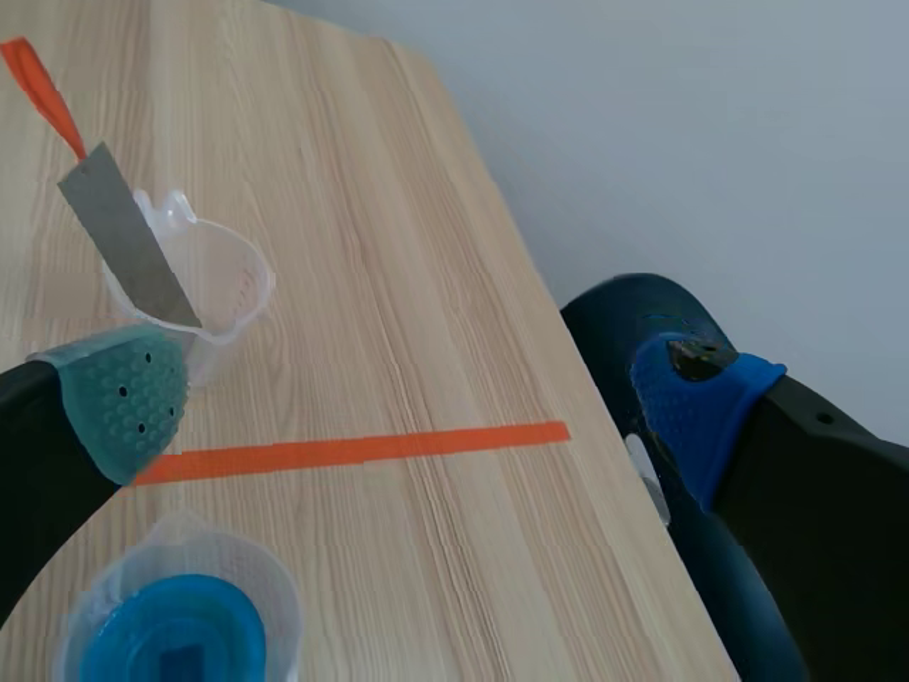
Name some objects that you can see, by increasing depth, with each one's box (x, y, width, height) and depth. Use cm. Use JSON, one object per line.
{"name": "clear plastic measuring cup", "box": [53, 512, 250, 170], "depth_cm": 29.2}
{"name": "metal spatula", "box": [0, 38, 202, 289], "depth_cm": 30.3}
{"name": "orange tape strip", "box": [134, 422, 437, 64], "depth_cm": 35.5}
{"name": "clear plastic measuring cup", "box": [104, 190, 172, 196], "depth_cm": 39.5}

